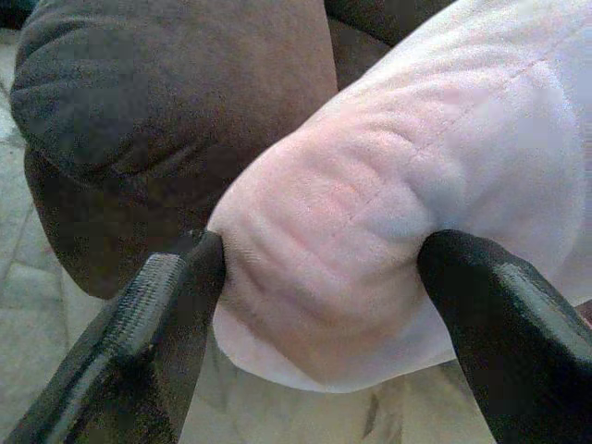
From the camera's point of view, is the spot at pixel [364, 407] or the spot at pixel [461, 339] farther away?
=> The spot at pixel [364, 407].
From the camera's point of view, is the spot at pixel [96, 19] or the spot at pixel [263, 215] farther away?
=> The spot at pixel [96, 19].
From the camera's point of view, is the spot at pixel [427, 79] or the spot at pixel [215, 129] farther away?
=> The spot at pixel [215, 129].
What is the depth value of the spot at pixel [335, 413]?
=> Roughly 80.4 cm.
